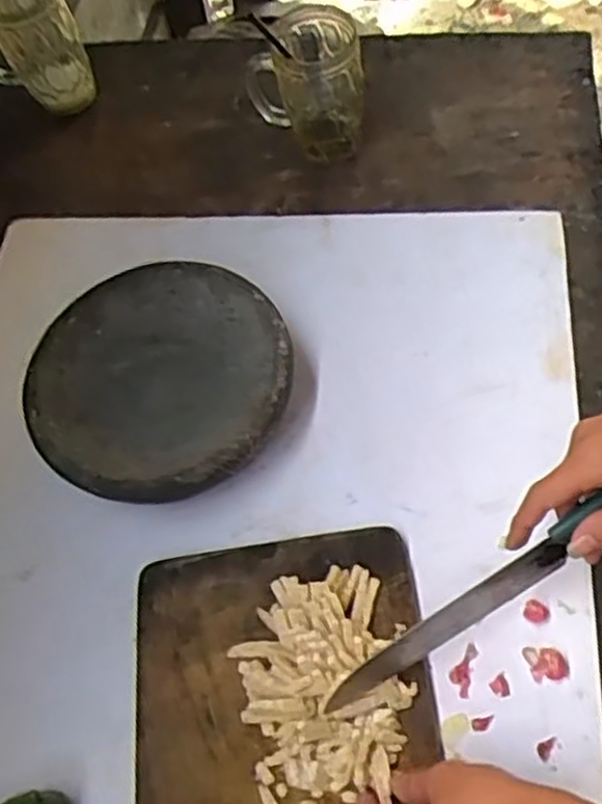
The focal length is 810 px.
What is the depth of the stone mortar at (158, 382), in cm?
63.8
